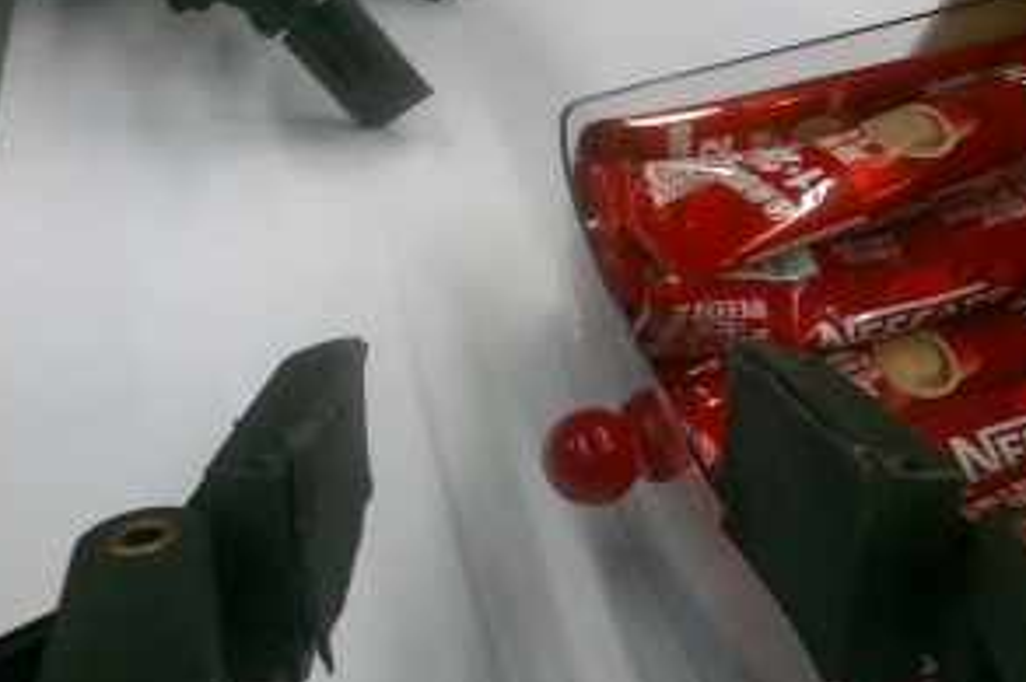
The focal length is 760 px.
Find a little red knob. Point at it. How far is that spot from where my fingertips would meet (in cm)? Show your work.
Where the fingertips would meet: pixel (535, 387), depth ≈ 11.2 cm
Little red knob: pixel (593, 463), depth ≈ 13.9 cm
Ahead = object depth - fingertip depth = 13.9 - 11.2 = 2.7 cm
Right of the fingertips ≈ 1.3 cm
Down from the fingertips ≈ 1.5 cm
Straight-line distance = √(ahead² + right² + down²) = √(2.7² + 1.3² + 1.5²) = 3.4 cm
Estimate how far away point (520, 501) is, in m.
0.167
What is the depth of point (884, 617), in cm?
7.1
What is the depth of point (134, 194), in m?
0.205
